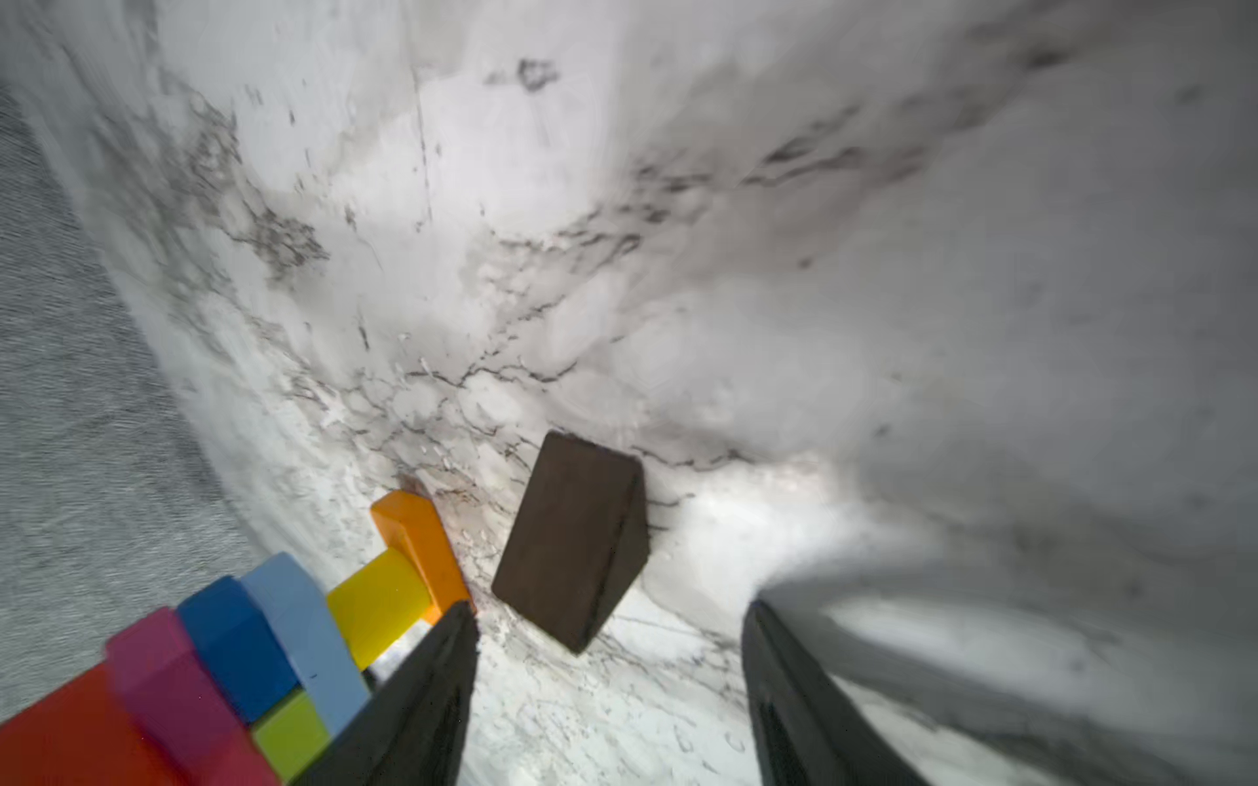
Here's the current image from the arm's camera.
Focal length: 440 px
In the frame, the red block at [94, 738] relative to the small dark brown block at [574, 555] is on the left.
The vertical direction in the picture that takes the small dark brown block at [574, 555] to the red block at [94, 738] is down.
